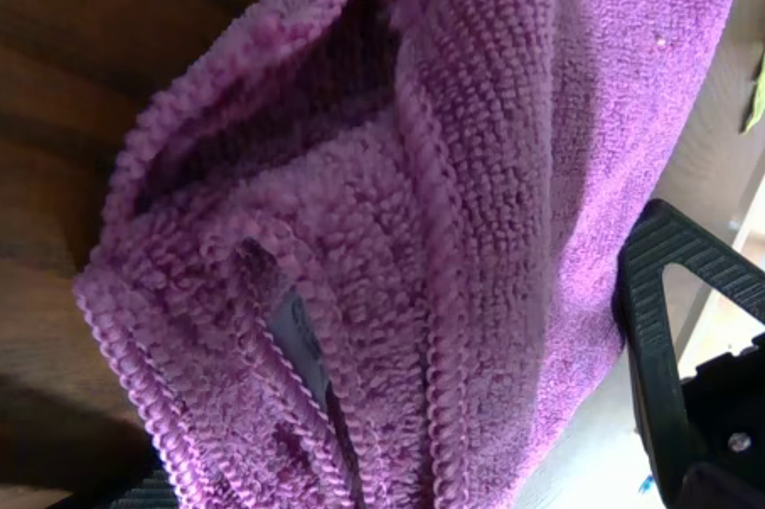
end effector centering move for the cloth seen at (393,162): Left 0.2 cm; up 5.6 cm
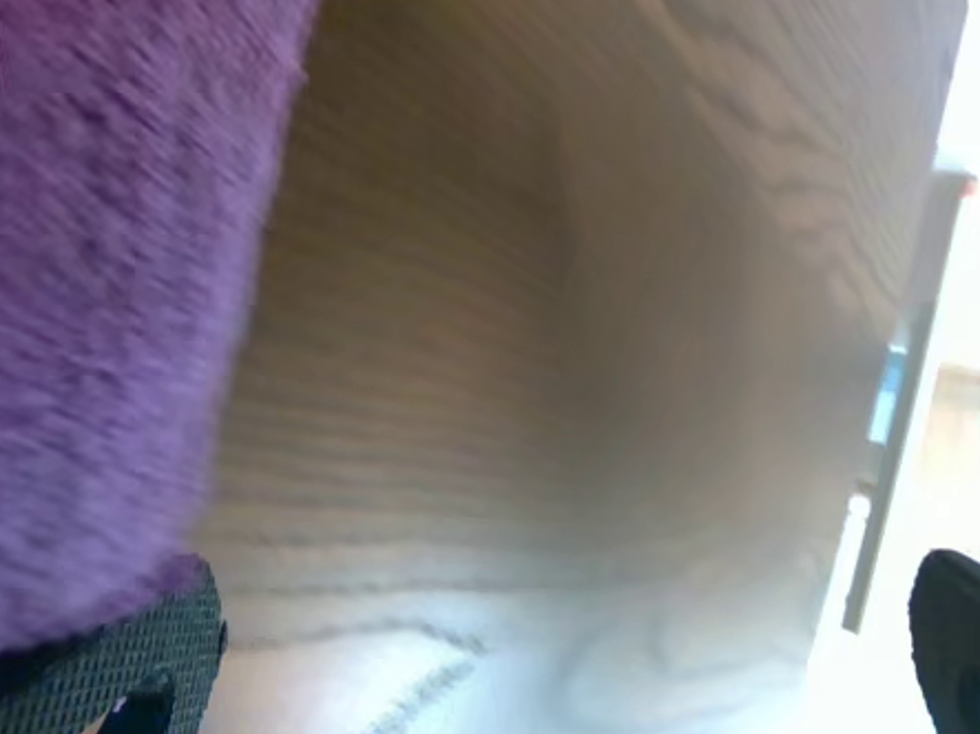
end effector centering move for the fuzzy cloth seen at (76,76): Left 6.1 cm; up 6.5 cm
